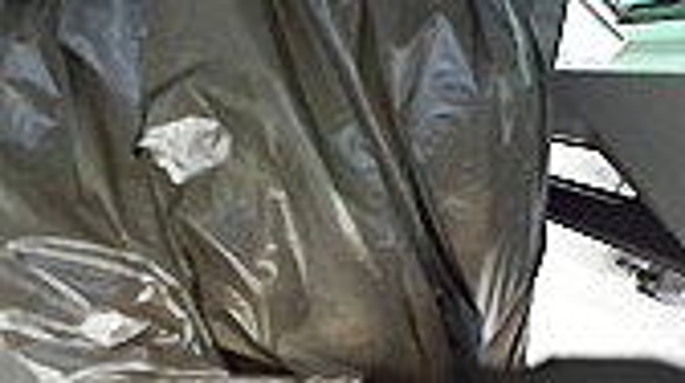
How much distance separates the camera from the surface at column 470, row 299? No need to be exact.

0.14 meters, roughly.

